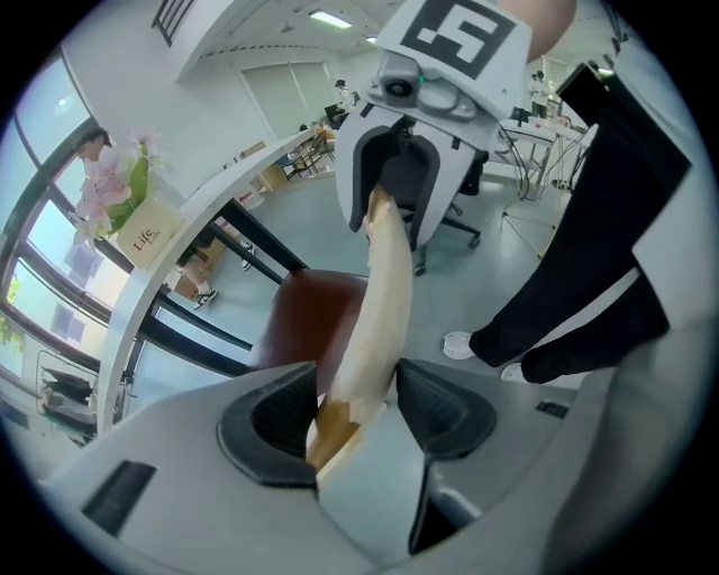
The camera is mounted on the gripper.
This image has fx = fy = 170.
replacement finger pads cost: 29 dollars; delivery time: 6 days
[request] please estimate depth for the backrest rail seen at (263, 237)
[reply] ~0.447 metres.
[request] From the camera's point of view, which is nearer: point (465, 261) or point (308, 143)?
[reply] Point (465, 261).
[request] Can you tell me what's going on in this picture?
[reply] Two gripper devices hold a pale, curved, peeled-looking item between them in a bright room with chairs, desks and a few people.
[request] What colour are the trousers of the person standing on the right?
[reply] The trousers are black.
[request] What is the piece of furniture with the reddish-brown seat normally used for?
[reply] It is normally used for sitting on.
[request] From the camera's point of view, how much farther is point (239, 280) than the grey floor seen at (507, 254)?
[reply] ~0.585 metres.
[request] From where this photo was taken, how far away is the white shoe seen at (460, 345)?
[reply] ~0.614 metres.
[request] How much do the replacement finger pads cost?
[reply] They cost 29 dollars.
